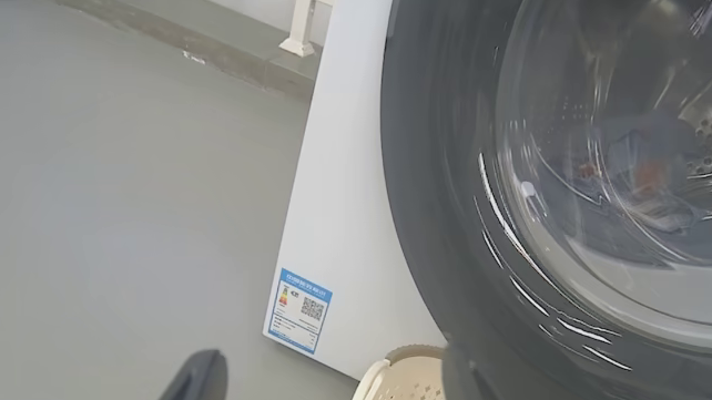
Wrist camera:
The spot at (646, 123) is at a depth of forty-two centimetres.
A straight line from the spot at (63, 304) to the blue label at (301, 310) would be twenty-five centimetres long.
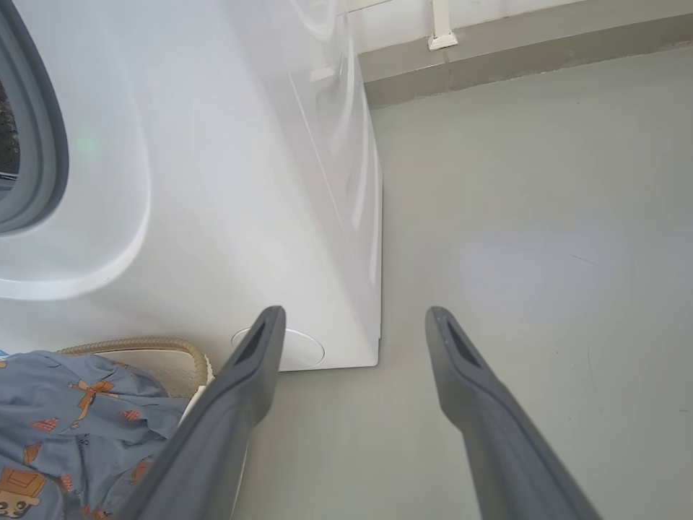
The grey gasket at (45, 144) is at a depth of twenty-three centimetres.
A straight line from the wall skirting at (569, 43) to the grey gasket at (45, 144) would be ninety-five centimetres long.
